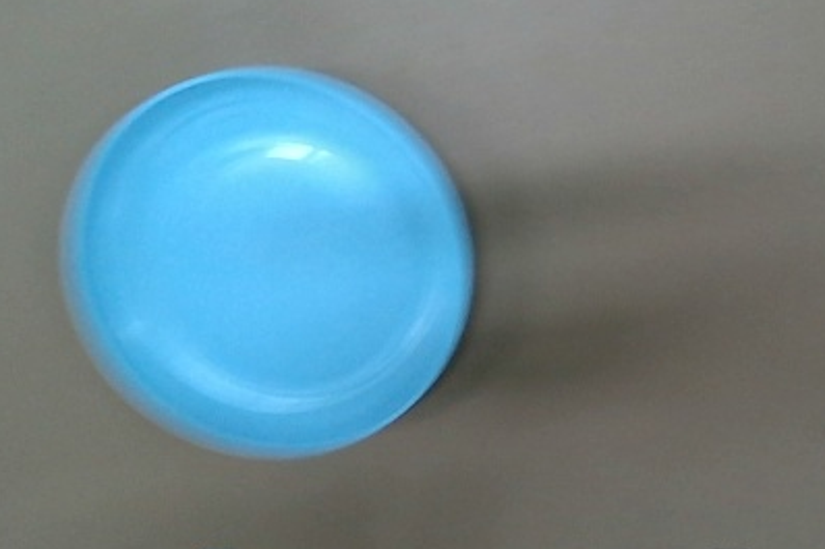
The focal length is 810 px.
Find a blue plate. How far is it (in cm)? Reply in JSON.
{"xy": [266, 241], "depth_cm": 41.4}
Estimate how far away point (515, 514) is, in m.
0.463
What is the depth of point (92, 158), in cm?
40.7
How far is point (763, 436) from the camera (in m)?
0.458
